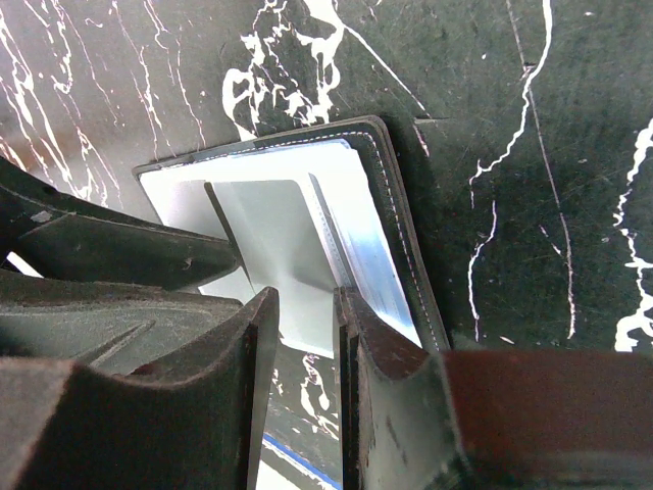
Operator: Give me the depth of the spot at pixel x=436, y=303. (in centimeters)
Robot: 14.1 centimeters
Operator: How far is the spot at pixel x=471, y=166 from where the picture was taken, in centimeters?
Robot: 10.8 centimeters
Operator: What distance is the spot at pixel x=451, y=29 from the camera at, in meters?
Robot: 0.094 meters
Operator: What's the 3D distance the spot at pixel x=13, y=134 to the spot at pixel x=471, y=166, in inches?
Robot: 13.8 inches
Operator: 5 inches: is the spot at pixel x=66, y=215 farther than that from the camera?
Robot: yep
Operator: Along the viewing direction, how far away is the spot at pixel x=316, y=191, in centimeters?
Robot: 13.4 centimeters
